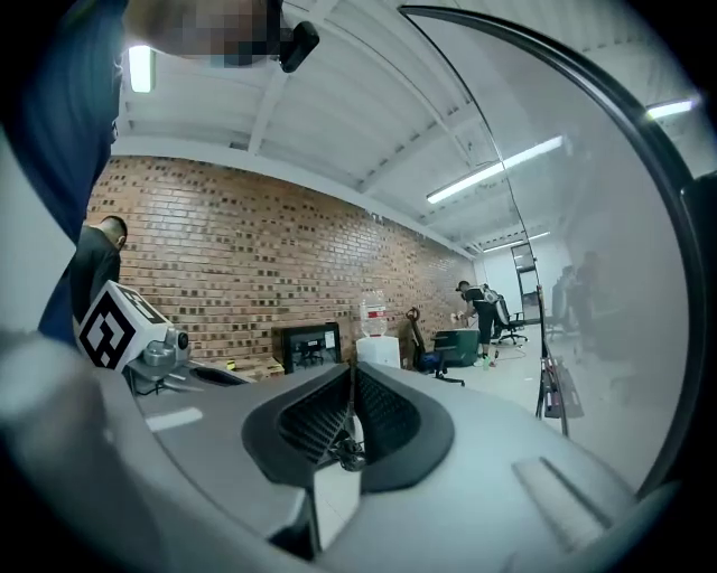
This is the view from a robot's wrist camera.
For this image, is the camera closer to the point at (453, 351) or not, when compared with the point at (248, 373)? Return a boolean.
=> False
The point at (247, 234) is how far from the camera?
=> The point at (247, 234) sits about 1.06 m away.
Say how far the point at (248, 373) is from the point at (453, 351).
=> Straight line: 1.77 m.
